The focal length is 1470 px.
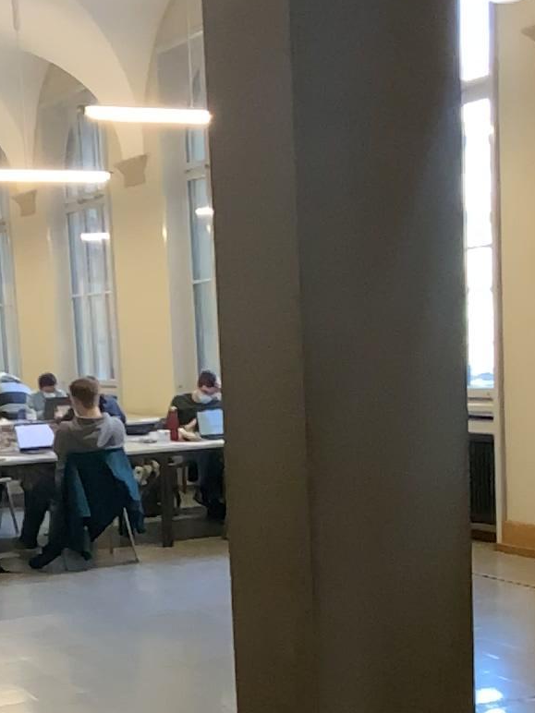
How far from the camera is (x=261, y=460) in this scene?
4141 millimetres

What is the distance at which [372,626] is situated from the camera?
411 centimetres

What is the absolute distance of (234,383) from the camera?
163 inches

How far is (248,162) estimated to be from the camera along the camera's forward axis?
13.3 feet

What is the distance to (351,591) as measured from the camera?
13.5ft

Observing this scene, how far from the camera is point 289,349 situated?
4.09m

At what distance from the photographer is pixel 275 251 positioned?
404 centimetres

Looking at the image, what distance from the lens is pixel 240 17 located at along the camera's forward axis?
13.7ft
